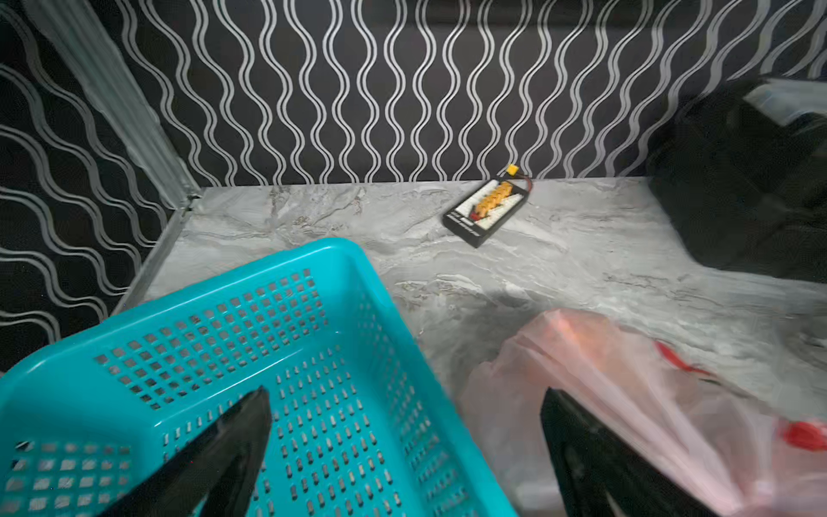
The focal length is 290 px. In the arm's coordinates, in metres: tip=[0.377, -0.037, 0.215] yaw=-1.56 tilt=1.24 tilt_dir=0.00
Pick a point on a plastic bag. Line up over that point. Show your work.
Plastic bag: pixel (747, 460)
Going straight down, the gripper lands at: (399, 491)
Gap right in the image ≈ 0.175 m
Gap up in the image ≈ -0.001 m
Image right, in the arm's axes = (cos(yaw), sin(yaw)) = (cos(-1.56), sin(-1.56)) = (0.011, -1.000)
Image up, in the arm's axes = (-sin(yaw), cos(yaw)) = (1.000, 0.011)
Move = gap right * image right + gap up * image up = 0.175 * (0.011, -1.000) + (-0.001) * (1.000, 0.011) = (0.001, -0.175) m
Target = tip + move = (0.377, -0.037) + (0.001, -0.175) = (0.378, -0.212) m
Distance to move = sqrt(0.001^2 + (-0.175)^2) = 0.175 m
Lined up before the move (within 0.02 m)? 0.175 >= 0.02, so no
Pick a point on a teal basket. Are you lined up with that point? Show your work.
Teal basket: pixel (294, 325)
Going straight down, the gripper lands at: (399, 491)
Gap right in the image ≈ -0.109 m
Gap up in the image ≈ 0.120 m
Image right, in the arm's axes = (cos(yaw), sin(yaw)) = (cos(-1.56), sin(-1.56)) = (0.011, -1.000)
Image up, in the arm's axes = (-sin(yaw), cos(yaw)) = (1.000, 0.011)
Move = gap right * image right + gap up * image up = -0.109 * (0.011, -1.000) + 0.120 * (1.000, 0.011) = (0.119, 0.110) m
Target = tip + move = (0.377, -0.037) + (0.119, 0.110) = (0.496, 0.073) m
Distance to move = sqrt(0.119^2 + 0.110^2) = 0.162 m
Lined up (within 0.02 m)? 0.162 >= 0.02, so no
